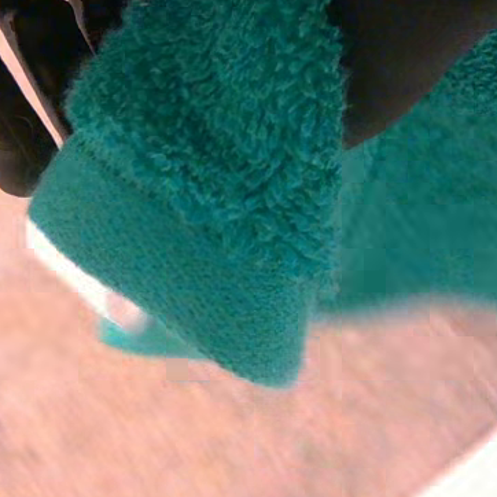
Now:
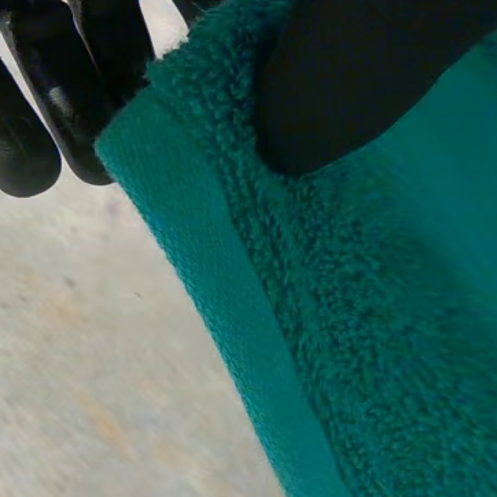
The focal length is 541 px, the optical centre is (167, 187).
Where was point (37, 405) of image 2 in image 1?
out of view
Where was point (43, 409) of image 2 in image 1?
out of view
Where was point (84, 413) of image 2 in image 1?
out of view
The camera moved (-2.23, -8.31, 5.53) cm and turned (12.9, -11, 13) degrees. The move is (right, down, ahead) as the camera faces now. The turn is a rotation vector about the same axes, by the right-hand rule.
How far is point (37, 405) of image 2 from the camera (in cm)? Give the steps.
In image 1: out of view, so can't triangulate
Depth by eye ≈ 59.7 cm
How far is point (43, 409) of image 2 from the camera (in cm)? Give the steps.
In image 1: out of view, so can't triangulate
Depth by eye ≈ 59.3 cm
